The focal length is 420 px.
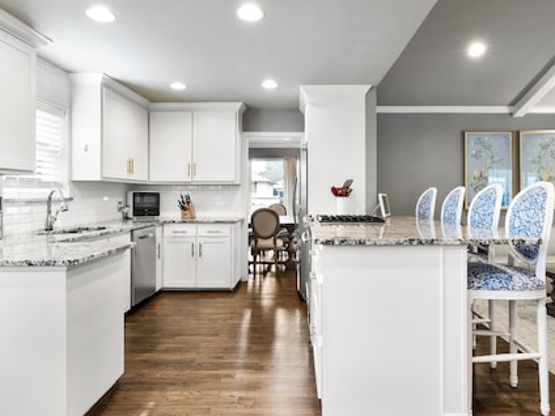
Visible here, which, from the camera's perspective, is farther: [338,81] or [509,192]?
[509,192]

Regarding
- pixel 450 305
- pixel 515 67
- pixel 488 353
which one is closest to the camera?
pixel 450 305

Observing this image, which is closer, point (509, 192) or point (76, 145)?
point (76, 145)

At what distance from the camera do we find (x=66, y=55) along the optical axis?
11.6ft

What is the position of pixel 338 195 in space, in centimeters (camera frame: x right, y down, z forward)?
(59, -12, 406)

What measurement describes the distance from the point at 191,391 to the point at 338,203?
2.20 metres

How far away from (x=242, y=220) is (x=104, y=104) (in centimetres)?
209

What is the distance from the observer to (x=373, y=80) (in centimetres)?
409

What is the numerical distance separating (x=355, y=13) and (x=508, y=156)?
391 cm

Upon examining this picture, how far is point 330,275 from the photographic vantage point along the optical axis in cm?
203

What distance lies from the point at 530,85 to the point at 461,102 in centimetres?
82

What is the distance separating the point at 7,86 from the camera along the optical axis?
2668 mm

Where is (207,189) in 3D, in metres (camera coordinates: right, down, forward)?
(-0.89, -0.25, 5.53)

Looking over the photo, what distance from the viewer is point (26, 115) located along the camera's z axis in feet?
9.37

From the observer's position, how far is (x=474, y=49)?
434cm

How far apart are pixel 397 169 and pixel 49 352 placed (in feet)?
15.3

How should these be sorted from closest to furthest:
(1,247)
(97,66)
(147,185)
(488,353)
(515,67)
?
(1,247)
(488,353)
(97,66)
(515,67)
(147,185)

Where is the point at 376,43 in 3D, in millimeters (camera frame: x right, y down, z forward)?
(745, -1233, 3118)

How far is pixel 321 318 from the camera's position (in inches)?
83.4

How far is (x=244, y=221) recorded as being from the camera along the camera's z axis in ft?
17.9

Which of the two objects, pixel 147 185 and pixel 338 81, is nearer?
pixel 338 81

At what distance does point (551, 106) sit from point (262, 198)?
19.9ft

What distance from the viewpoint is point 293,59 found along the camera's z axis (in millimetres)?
3518
